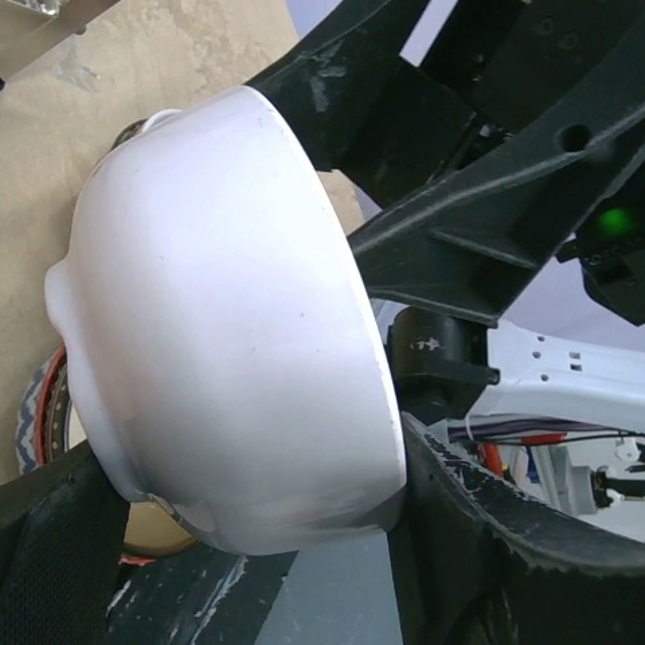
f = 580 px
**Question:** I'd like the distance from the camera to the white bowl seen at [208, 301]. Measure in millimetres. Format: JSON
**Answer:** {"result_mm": 93}

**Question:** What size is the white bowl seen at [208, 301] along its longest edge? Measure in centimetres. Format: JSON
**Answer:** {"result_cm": 8.6}

